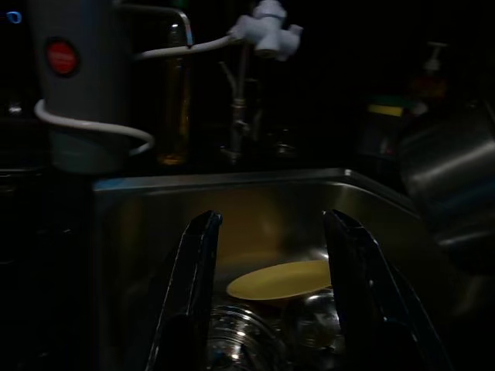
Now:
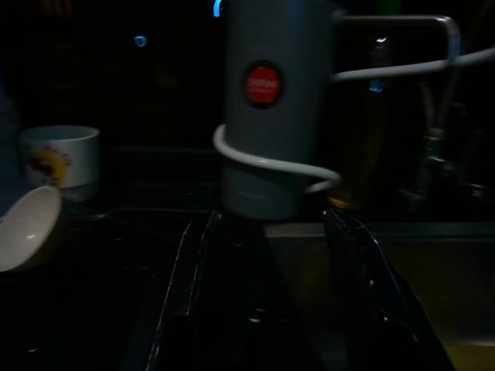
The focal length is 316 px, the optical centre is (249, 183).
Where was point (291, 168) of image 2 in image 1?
[99, 127]
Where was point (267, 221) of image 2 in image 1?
[91, 175]
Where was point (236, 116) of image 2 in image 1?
[46, 84]
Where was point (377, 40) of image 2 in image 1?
[172, 26]
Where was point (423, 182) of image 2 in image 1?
[235, 142]
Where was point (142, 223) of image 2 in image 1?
out of view
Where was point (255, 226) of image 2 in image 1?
[78, 179]
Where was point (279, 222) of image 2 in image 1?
[104, 176]
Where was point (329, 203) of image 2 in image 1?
[157, 162]
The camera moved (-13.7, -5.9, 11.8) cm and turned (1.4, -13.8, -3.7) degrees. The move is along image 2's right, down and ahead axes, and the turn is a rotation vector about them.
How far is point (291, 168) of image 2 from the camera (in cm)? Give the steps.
In image 1: (99, 127)
Lens distortion: small
Without the rotation = (99, 127) rotated by (-1.4, 13.8, 3.7) degrees = (188, 132)
Parallax in x = 188 - 291 = -103 px
Pixels from centre = 188 - 249 = -61 px
Depth = (focal length * move right - pixels from centre * move ahead) / parallax = (316 * (-13.7) - (-61) * 11.8) / (-103) = (-4329.2 - (-719.8)) / (-103) = -3609.4 / (-103) = 35.0 cm
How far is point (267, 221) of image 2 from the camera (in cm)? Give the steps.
In image 1: (91, 175)
Lens distortion: small
Without the rotation = (91, 175) rotated by (-1.4, 13.8, 3.7) degrees = (178, 176)
Parallax in x = 178 - 267 = -89 px
Pixels from centre = 178 - 249 = -71 px
Depth = (focal length * move right - pixels from centre * move ahead) / parallax = (316 * (-13.7) - (-71) * 11.8) / (-89) = (-4329.2 - (-837.8)) / (-89) = -3491.4 / (-89) = 39.2 cm
